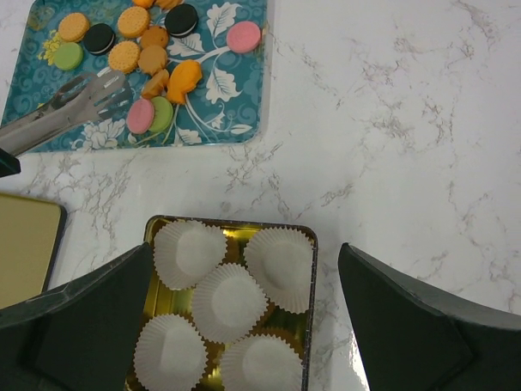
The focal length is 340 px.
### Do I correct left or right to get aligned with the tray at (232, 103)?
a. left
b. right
a

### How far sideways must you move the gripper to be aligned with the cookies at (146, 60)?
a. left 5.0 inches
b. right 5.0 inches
a

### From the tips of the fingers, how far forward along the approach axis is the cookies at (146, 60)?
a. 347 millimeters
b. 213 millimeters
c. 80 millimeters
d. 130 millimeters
a

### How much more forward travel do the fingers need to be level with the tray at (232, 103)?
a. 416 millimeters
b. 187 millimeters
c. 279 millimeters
c

